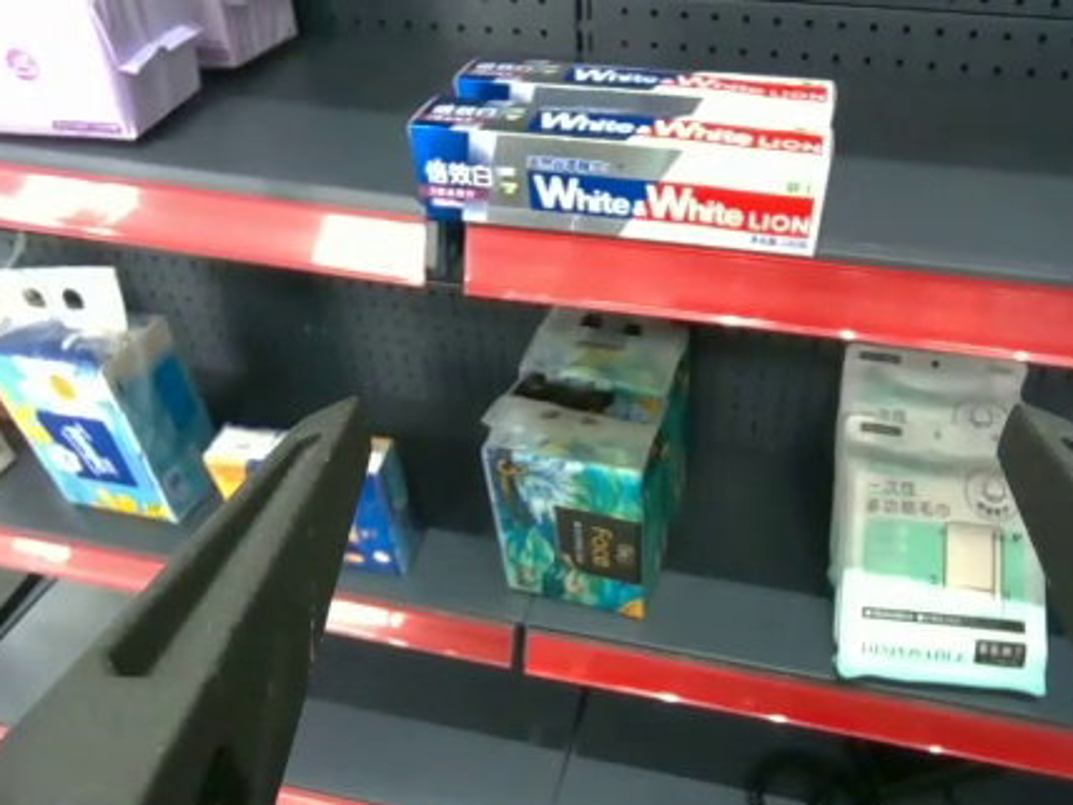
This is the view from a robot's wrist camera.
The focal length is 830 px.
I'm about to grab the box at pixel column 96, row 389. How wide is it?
about 162 millimetres

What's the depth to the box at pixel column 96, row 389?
about 698 millimetres

